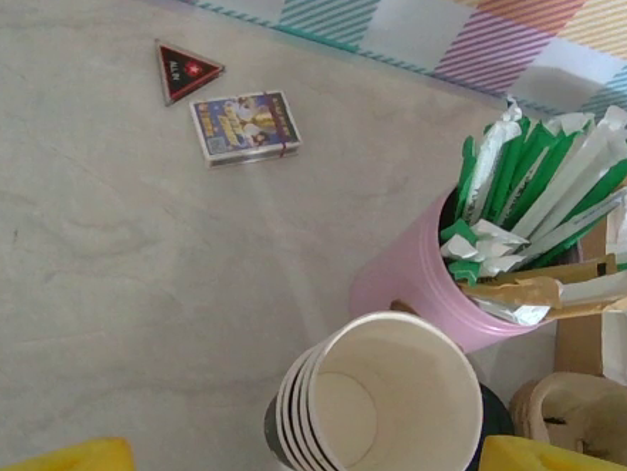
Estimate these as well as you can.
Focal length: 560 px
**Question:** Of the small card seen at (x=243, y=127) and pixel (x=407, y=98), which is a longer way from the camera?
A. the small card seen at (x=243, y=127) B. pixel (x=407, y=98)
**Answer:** B

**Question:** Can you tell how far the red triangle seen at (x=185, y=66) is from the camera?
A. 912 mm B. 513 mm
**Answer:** B

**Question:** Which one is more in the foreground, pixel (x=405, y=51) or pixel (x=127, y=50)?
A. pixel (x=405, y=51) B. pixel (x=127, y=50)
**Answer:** B

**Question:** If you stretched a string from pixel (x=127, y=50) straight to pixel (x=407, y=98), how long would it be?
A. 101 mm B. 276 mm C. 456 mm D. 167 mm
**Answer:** B

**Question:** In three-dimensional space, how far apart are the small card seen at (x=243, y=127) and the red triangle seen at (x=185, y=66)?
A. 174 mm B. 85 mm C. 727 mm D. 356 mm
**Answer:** B

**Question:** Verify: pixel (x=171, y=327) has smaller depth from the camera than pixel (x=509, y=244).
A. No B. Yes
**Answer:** A

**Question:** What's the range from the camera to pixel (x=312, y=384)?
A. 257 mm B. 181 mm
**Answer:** A

